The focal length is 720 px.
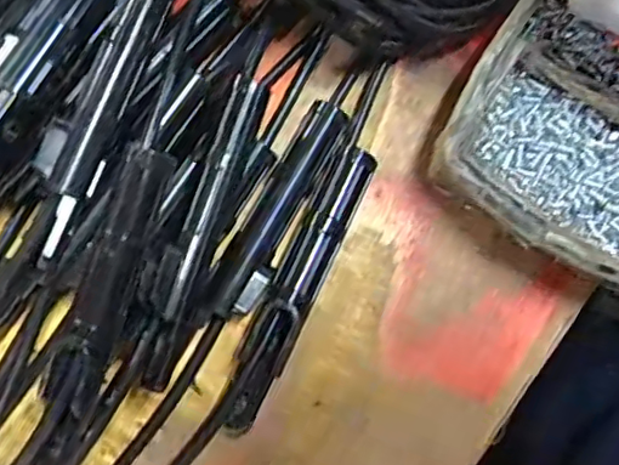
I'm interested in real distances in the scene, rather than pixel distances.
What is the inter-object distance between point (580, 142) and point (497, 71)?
7.4 cm

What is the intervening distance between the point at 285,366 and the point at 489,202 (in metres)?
0.162

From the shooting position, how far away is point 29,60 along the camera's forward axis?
15.82 inches

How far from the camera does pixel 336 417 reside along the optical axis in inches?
17.86

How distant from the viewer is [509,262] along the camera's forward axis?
48.8 cm

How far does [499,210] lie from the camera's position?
1.433 feet

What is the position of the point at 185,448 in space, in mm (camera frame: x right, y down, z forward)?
(-76, 133, 442)

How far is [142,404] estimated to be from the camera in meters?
0.450

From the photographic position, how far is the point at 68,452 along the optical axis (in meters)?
0.411

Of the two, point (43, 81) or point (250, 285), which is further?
point (250, 285)

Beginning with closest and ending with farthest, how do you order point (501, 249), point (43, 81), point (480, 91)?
point (43, 81)
point (480, 91)
point (501, 249)

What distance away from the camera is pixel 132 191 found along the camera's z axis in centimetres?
39.7

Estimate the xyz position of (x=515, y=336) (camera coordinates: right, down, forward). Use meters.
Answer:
(0.134, 0.068, 0.465)

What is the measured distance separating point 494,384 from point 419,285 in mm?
79

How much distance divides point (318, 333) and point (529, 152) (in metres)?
0.180

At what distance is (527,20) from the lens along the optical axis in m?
0.470

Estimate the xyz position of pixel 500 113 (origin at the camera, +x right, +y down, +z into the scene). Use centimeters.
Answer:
(12.5, -7.8, 46.4)

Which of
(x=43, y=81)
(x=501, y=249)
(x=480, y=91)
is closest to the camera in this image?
(x=43, y=81)

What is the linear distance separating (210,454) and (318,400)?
0.074 meters

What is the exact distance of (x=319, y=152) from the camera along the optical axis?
465mm

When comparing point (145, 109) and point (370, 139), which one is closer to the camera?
point (145, 109)

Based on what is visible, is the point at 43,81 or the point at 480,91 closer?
the point at 43,81

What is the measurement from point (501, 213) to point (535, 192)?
0.036 meters
